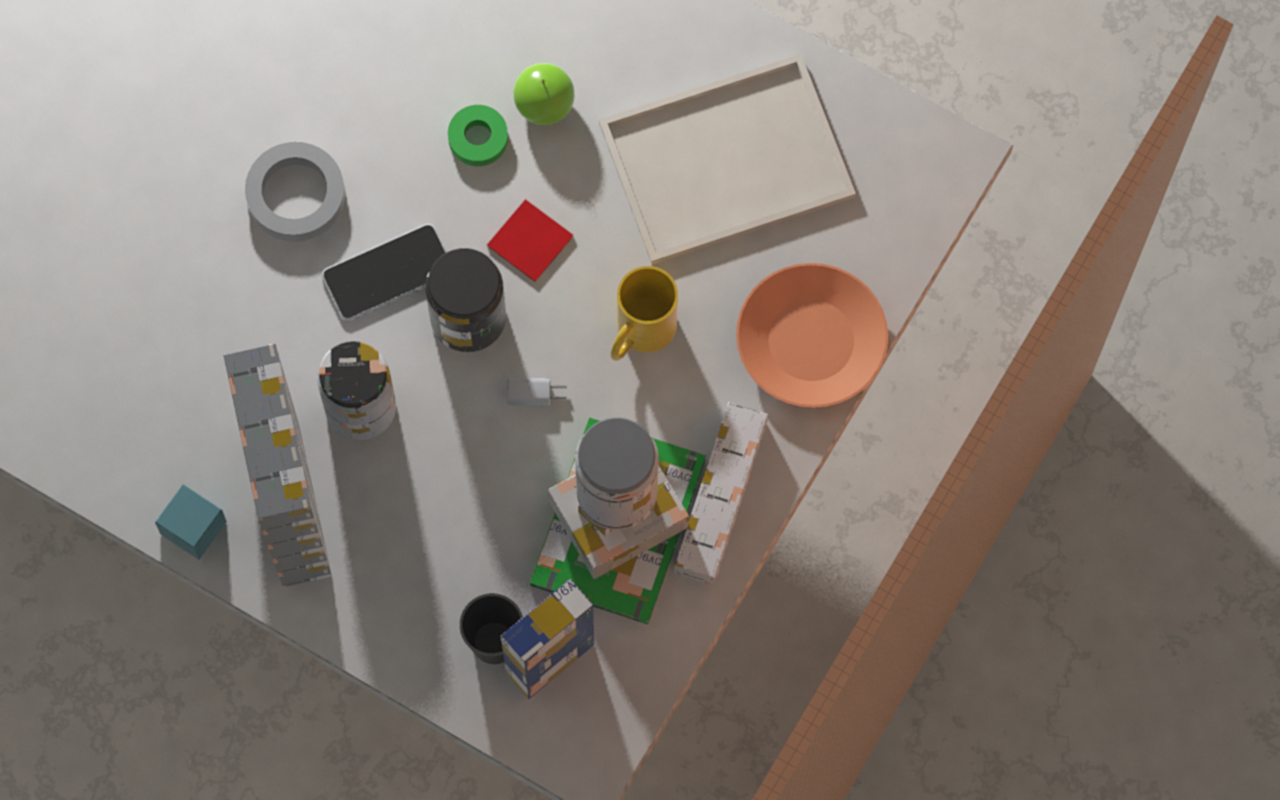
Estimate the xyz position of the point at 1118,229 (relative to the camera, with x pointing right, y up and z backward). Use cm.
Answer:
(48.6, 17.3, -371.1)

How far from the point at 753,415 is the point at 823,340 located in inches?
5.24

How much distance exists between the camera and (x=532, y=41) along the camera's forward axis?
428.7cm

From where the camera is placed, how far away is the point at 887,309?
164.97 inches

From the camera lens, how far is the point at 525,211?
166.01 inches

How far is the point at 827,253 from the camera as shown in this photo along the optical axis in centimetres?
421.0

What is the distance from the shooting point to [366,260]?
419.7cm

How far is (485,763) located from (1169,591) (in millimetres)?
912

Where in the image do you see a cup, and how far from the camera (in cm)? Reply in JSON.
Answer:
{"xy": [488, 625], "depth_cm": 407.4}

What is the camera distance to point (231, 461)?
13.560ft

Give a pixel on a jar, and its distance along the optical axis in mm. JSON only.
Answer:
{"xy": [616, 473], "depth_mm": 3879}

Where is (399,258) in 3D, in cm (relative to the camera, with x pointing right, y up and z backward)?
(-27.7, 16.3, -419.7)

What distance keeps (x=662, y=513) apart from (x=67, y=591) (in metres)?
1.027

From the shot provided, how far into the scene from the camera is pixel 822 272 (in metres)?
4.182

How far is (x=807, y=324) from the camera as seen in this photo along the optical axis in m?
4.180

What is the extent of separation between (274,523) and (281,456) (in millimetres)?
72
